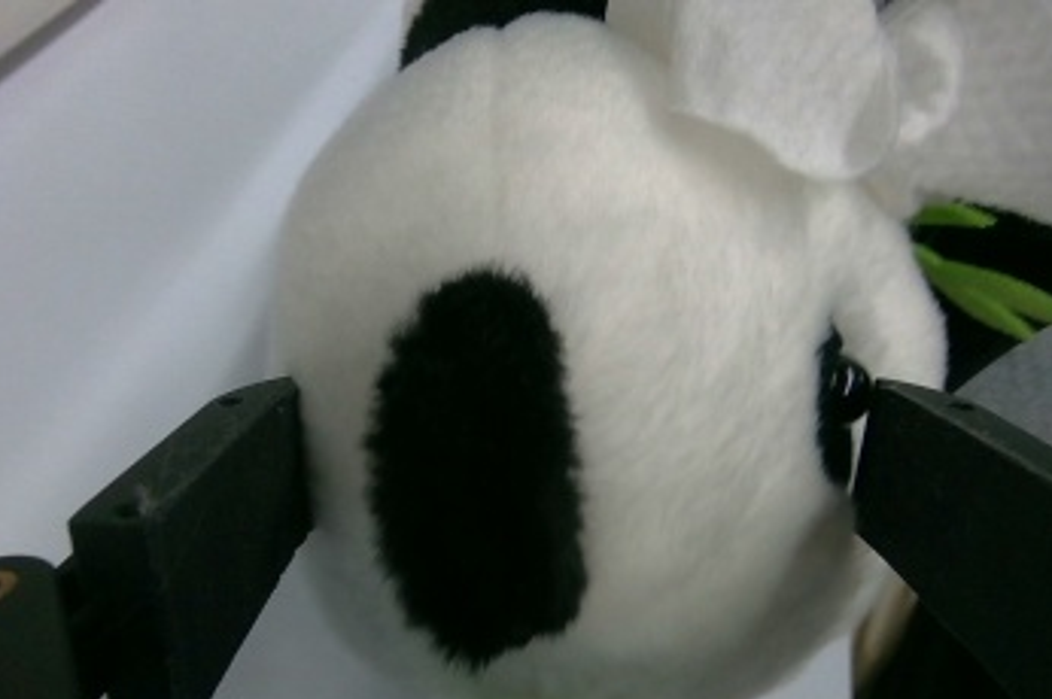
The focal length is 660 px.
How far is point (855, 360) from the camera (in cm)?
9.4
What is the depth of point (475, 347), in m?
0.08
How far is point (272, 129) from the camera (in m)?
0.23
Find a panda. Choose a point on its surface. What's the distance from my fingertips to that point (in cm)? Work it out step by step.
Where the fingertips would meet: at (582, 402), depth ≈ 11.2 cm
Panda: at (594, 396), depth ≈ 8.1 cm
Ahead = object depth − fingertip depth = 8.1 − 11.2 = -3.1 cm
Right of the fingertips ≈ -0.2 cm
Down from the fingertips ≈ -0.3 cm
Total distance = √(ahead² + right² + down²) = √((-3.1)² + (-0.2)² + (-0.3)²) = 3.1 cm
